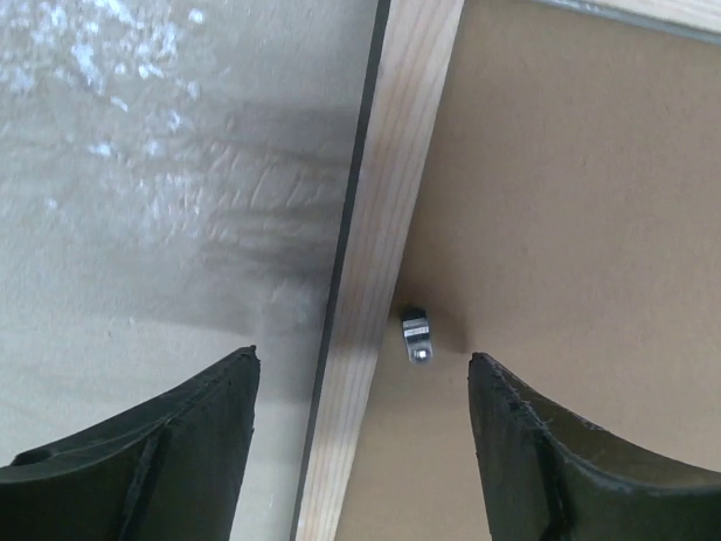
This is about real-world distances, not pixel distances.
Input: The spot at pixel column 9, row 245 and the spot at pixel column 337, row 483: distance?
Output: Approximately 13 centimetres.
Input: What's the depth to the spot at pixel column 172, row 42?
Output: The depth is 12 centimetres.
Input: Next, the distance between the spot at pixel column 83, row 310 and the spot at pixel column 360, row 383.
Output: I'd say 9 centimetres.
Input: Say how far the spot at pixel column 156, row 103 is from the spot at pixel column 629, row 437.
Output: It comes to 20 centimetres.
